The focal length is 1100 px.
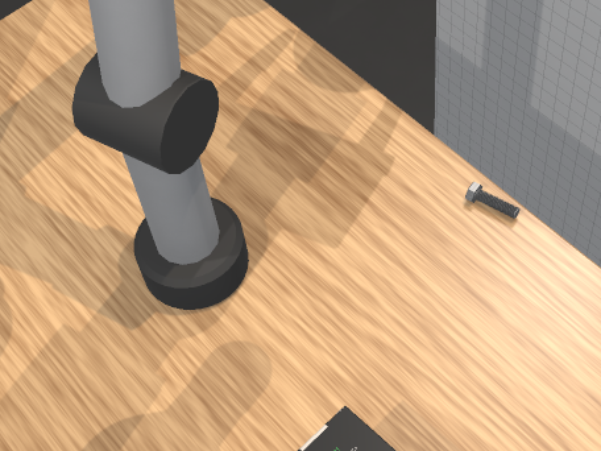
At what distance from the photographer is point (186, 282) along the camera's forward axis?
0.671 meters

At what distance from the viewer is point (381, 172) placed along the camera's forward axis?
29.36 inches

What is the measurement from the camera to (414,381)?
2.159ft

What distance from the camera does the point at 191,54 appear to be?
822mm

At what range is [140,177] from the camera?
605mm

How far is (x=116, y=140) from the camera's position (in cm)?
57.1

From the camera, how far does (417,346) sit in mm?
671

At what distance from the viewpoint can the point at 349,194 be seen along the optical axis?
738 millimetres

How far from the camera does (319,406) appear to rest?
0.655 metres
